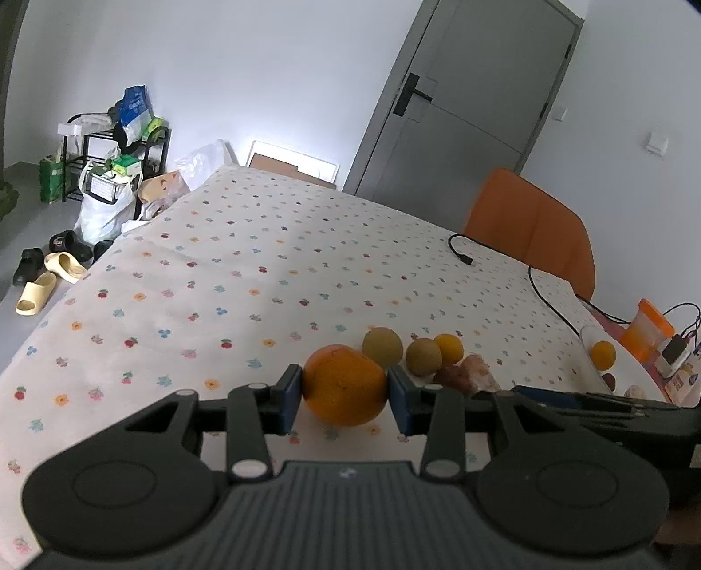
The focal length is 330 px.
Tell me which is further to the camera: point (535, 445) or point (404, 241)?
point (404, 241)

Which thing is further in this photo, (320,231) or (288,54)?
(288,54)

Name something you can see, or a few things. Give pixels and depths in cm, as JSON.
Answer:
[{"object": "dotted worktop", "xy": [271, 273], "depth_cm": 25.3}]

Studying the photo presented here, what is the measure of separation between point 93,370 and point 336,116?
5.262ft

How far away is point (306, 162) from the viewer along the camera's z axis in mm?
1579

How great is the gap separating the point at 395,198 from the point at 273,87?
0.852 meters

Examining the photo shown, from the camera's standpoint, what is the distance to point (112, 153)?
125.8 centimetres

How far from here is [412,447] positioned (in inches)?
6.50

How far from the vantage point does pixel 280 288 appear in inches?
9.50

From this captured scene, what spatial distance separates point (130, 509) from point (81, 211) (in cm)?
171.2

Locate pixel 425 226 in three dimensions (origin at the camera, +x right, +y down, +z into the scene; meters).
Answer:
(0.121, -0.095, 0.517)

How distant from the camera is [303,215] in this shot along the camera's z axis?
0.371 m

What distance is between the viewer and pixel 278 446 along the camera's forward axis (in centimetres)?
13.9

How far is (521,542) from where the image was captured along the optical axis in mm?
35

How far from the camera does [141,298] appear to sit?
0.579 feet

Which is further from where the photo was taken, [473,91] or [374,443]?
[473,91]

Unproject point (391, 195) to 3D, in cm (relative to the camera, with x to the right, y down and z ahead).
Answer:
(21.2, -47.2, 168.4)

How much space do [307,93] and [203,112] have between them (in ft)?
1.772
